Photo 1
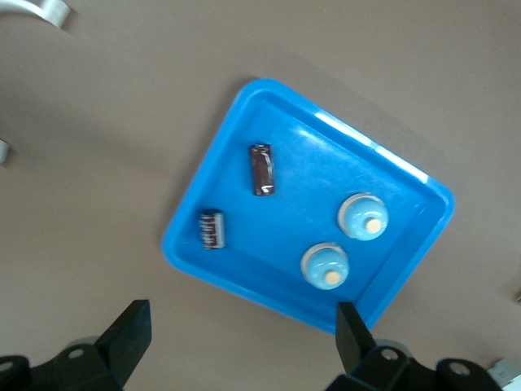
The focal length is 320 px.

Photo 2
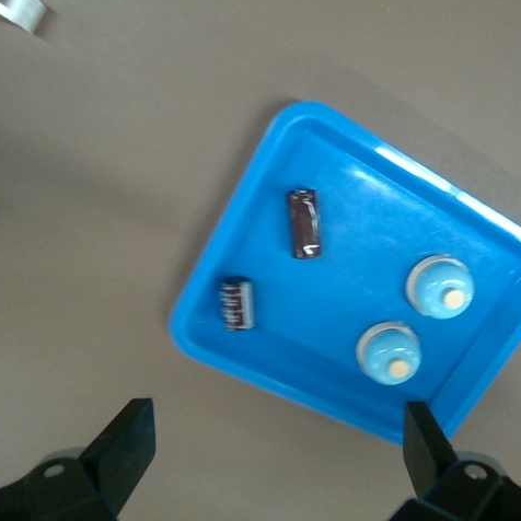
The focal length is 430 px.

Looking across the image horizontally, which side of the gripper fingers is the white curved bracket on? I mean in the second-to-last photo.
Left.

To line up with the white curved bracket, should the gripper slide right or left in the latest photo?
Left.

